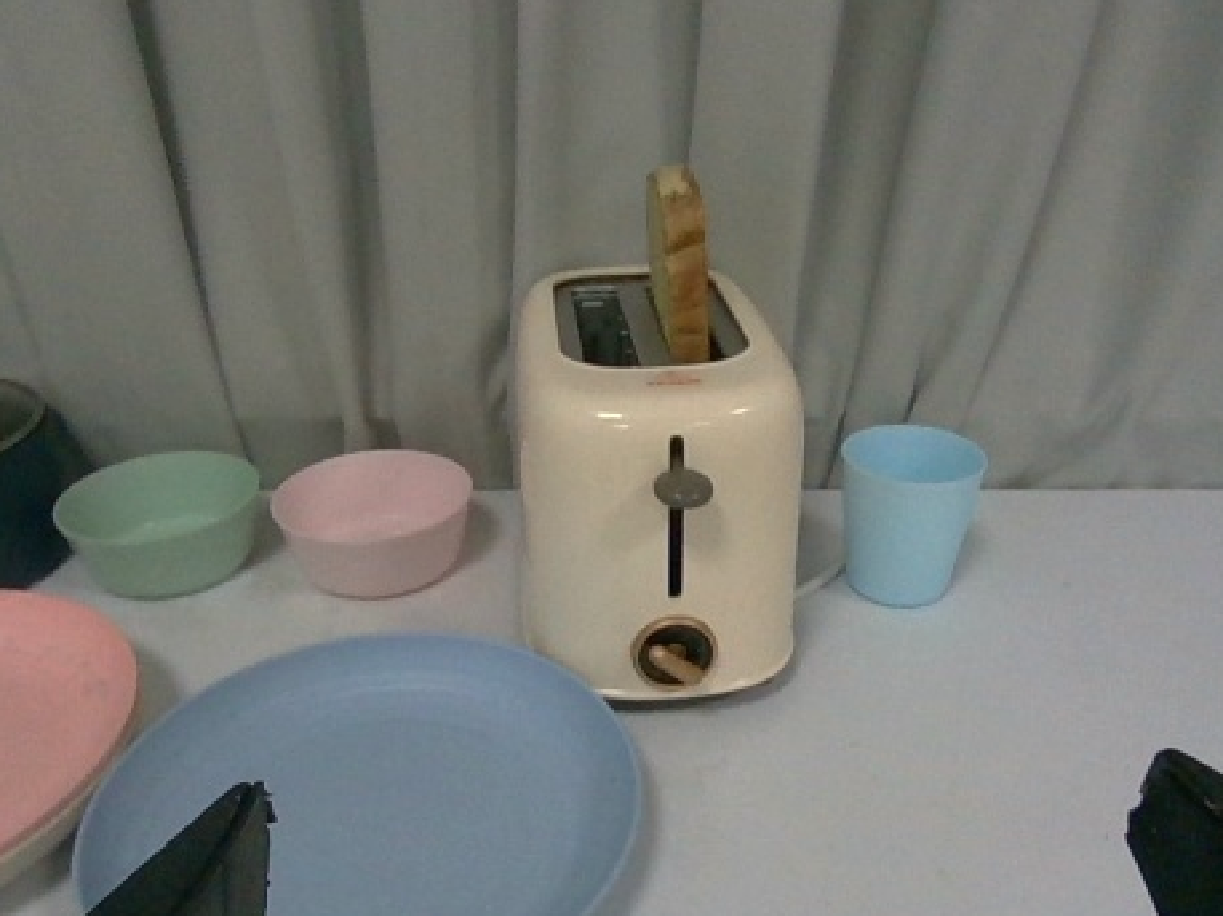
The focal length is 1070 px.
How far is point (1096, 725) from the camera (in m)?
0.506
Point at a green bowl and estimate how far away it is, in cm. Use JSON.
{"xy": [193, 500], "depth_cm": 67.9}
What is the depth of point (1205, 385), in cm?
65.0
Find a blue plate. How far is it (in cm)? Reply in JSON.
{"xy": [455, 786], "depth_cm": 47.1}
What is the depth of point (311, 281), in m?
0.615
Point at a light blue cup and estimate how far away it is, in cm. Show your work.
Position in the image: (911, 474)
Opposite edges: (914, 425), (914, 604)
Size in pixels = 604 - 425 = 179 px
True size ≈ 10.3 cm
Distance from the camera = focal length · true size / size in pixels = 1070 · 10.3 / 179 = 61.6 cm
